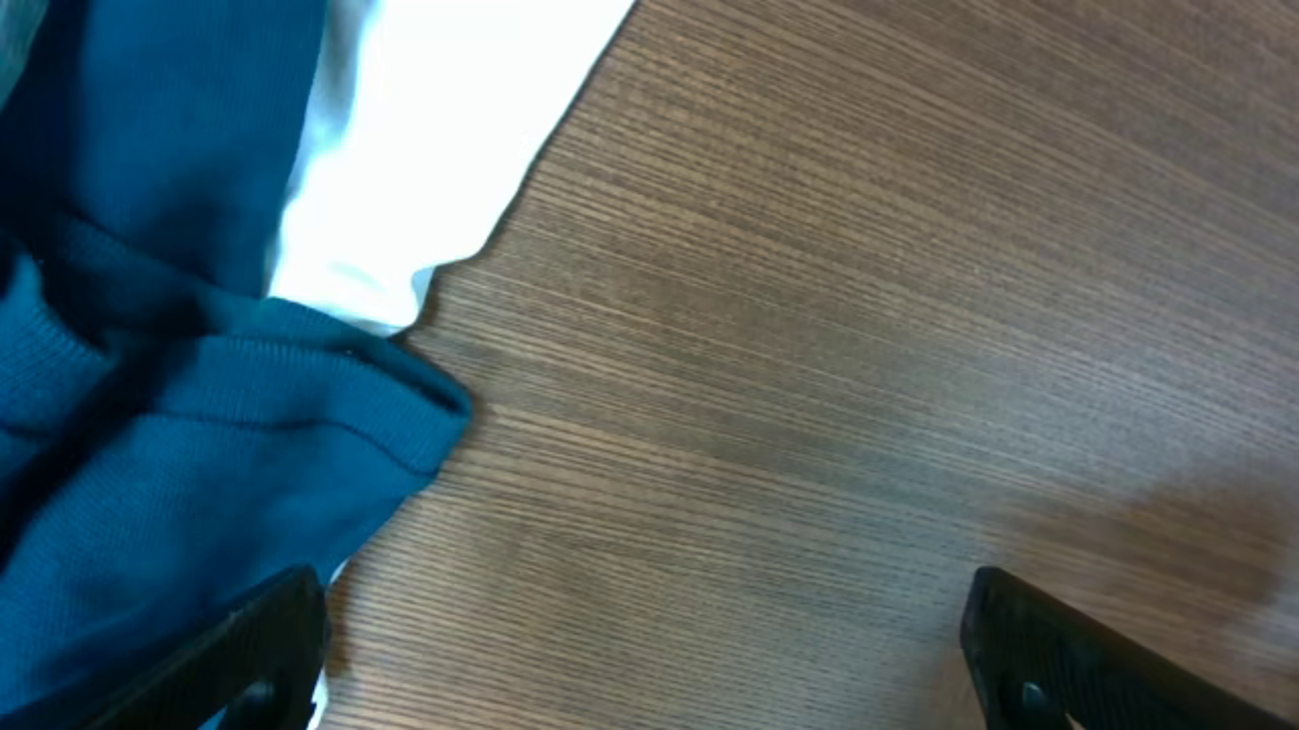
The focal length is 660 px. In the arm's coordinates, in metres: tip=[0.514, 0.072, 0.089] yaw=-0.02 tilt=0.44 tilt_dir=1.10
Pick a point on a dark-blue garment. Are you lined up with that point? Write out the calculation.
Dark-blue garment: pixel (143, 426)
Spot straight below the gripper: (579, 459)
Gap right in the picture ~ -0.095 m
Gap up in the picture ~ 0.017 m
Picture right, in the arm's axes = (cos(yaw), sin(yaw)) = (cos(-0.02), sin(-0.02)) = (1.000, -0.020)
Picture up, in the arm's axes = (-sin(yaw), cos(yaw)) = (0.020, 1.000)
Move = gap right * picture right + gap up * picture up = -0.095 * (1.000, -0.020) + 0.017 * (0.020, 1.000) = (-0.095, 0.019) m
Goal = tip + move = (0.514, 0.072) + (-0.095, 0.019) = (0.419, 0.091) m
Distance to move = sqrt((-0.095)**2 + 0.019**2) = 0.097 m
Lined up (within 0.02 m)? 0.097 >= 0.02, so no
